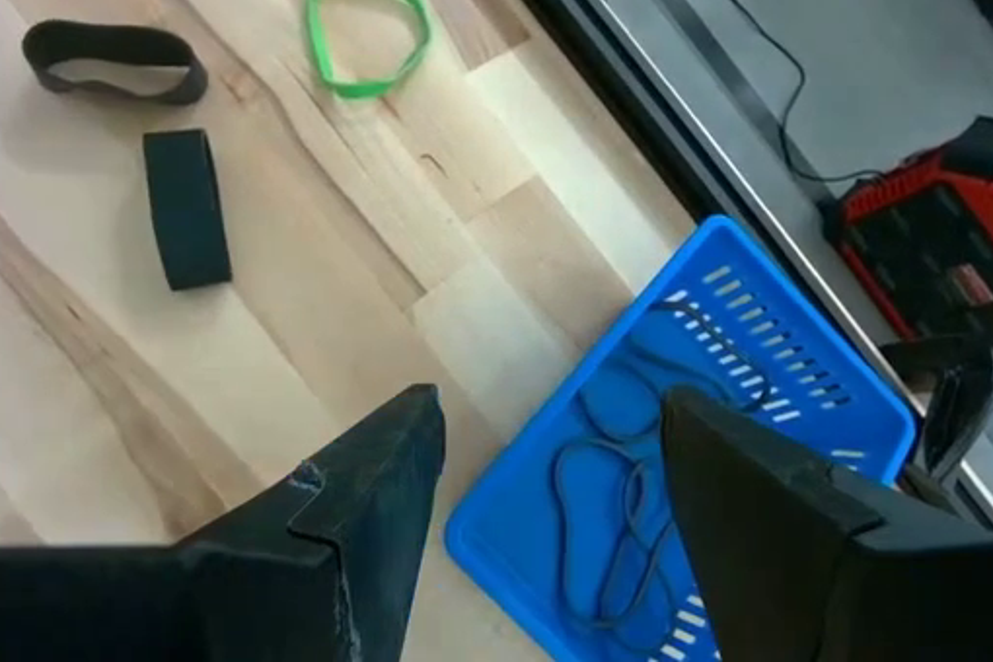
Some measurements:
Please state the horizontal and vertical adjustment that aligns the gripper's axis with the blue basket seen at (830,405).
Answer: 121 mm to the right and 71 mm down
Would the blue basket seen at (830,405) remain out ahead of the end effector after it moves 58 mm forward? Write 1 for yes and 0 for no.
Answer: 1
